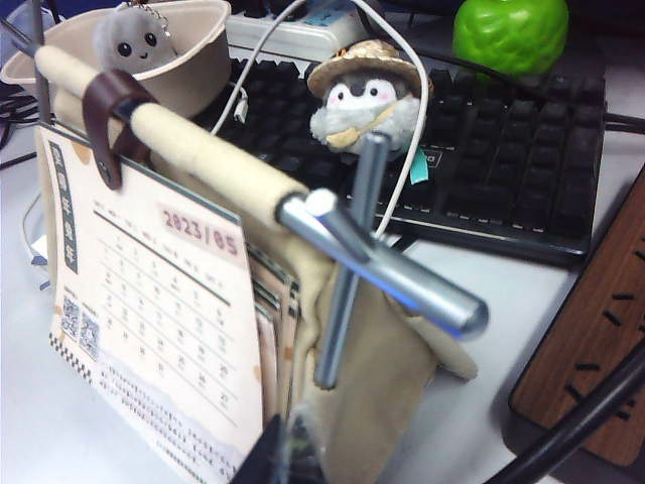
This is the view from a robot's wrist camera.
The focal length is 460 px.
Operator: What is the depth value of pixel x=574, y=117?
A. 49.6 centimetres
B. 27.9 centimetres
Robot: B.
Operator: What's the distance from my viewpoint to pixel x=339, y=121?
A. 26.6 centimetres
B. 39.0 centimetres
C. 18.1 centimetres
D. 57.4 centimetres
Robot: A.
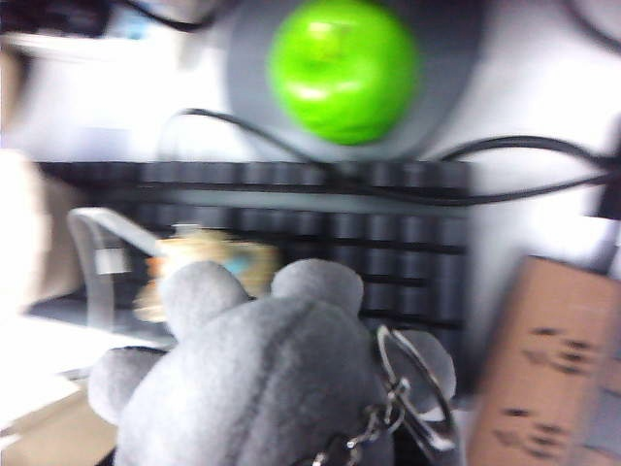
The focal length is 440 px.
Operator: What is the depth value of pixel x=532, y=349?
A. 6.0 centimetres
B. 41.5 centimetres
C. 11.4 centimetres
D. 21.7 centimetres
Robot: D.
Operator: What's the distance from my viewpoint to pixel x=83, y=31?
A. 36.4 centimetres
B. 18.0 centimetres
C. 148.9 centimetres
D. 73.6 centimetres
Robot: A.
